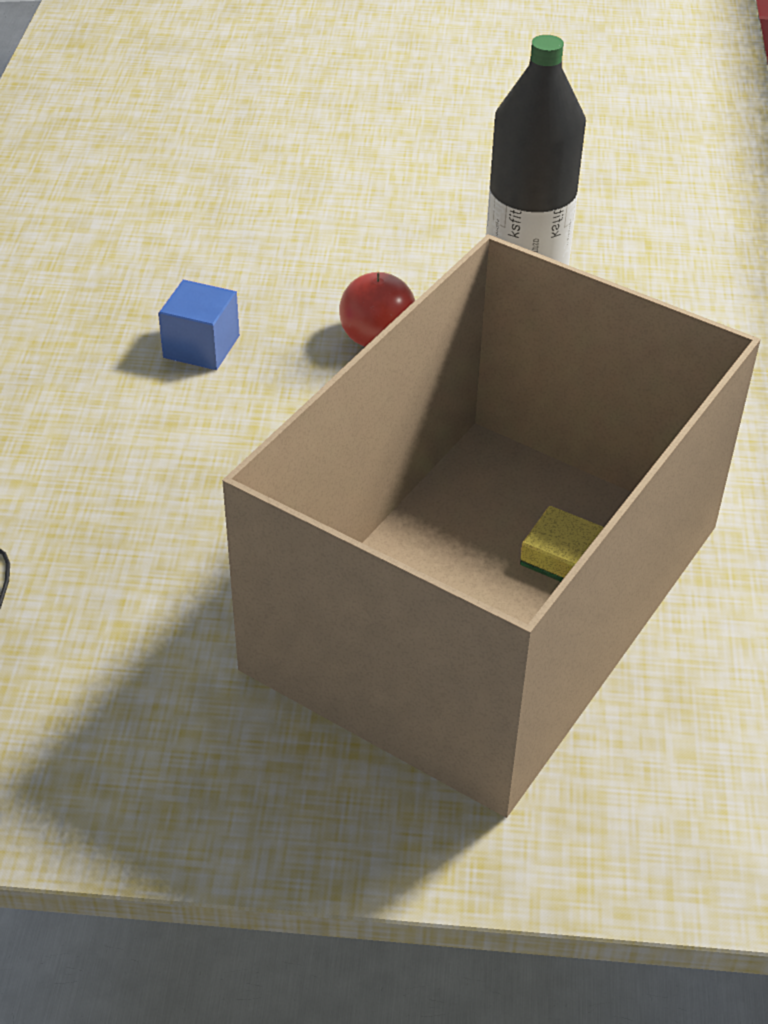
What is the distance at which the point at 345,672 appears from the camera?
1.180 m

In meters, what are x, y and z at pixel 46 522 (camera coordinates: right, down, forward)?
(-0.308, 0.010, 1.392)

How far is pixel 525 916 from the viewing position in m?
1.114

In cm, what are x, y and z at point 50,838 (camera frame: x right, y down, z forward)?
(-25.3, 24.8, 115.5)

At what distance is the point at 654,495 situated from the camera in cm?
115.5

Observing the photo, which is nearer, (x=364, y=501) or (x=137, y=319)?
(x=364, y=501)

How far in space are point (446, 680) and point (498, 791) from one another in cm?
11.1

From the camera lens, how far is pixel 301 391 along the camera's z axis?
5.012ft

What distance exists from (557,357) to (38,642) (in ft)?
1.713

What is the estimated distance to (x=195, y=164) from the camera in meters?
1.819

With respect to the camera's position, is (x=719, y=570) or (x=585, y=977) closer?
(x=719, y=570)

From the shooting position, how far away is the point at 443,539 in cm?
138.0

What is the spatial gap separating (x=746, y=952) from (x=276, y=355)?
0.766 m

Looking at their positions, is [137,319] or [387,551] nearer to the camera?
[387,551]

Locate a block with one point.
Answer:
(199,324)

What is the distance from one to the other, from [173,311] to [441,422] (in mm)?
305

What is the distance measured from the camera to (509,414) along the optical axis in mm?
1458

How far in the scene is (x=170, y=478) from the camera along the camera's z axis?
4.711 feet
